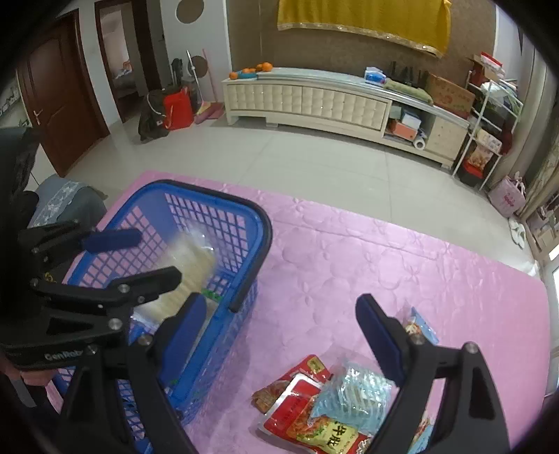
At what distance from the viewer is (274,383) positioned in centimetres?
19.5

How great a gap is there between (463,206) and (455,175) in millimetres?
338

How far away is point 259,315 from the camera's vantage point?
0.825 ft

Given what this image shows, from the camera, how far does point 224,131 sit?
4.629ft

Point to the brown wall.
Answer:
(314,48)

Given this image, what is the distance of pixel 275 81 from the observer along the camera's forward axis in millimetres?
1096

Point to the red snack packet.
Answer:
(314, 422)

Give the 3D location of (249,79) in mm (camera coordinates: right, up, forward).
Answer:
(-207, 1052, 1134)

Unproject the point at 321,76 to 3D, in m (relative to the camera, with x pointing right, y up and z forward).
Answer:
(0.255, 1.002, 1.039)

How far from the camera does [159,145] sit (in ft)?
4.580

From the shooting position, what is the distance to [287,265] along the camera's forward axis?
29.2 centimetres

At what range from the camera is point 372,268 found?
0.933ft

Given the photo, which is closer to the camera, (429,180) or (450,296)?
(450,296)

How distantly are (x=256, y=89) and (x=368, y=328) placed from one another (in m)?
1.513

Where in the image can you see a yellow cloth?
(363, 17)

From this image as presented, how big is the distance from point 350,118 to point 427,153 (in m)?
0.597

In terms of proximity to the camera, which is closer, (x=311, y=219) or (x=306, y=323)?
(x=306, y=323)

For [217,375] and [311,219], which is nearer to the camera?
[217,375]

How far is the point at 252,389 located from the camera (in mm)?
197

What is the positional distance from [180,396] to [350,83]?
4.686ft
